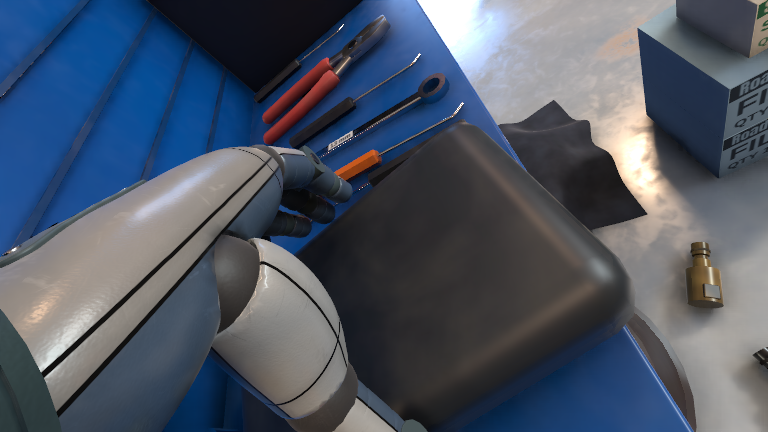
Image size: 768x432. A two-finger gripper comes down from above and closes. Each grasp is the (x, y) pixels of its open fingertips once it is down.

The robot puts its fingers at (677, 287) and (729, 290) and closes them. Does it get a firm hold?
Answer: Yes

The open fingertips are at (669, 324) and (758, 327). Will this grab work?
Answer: No

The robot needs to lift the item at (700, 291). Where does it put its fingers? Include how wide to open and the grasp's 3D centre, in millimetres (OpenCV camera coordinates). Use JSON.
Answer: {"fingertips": [[673, 288], [734, 291]], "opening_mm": 51, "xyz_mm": [354, 82, 405]}

